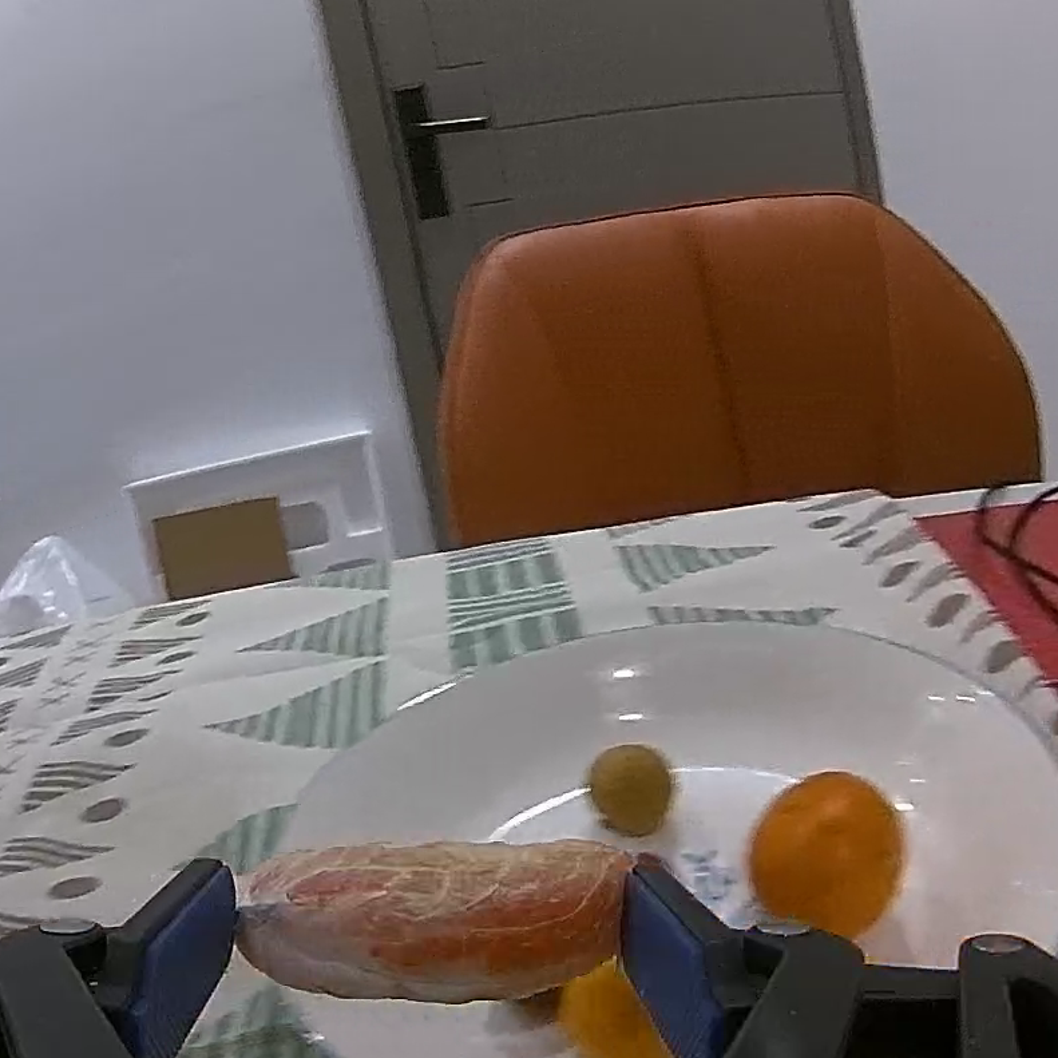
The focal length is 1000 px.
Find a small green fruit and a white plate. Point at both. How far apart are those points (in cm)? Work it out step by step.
Small green fruit: at (627, 785), depth ~ 27.6 cm
White plate: at (912, 709), depth ~ 26.4 cm
Gap across the image ~ 8.6 cm
Depth gap = 27.6 - 26.4 = 1.2 cm
Straight-line distance = sqrt(gap across the image**2 + depth gap**2) = sqrt(8.6**2 + 1.2**2) = 8.7 cm
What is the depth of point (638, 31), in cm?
139.5
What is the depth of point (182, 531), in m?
1.750
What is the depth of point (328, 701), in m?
0.399
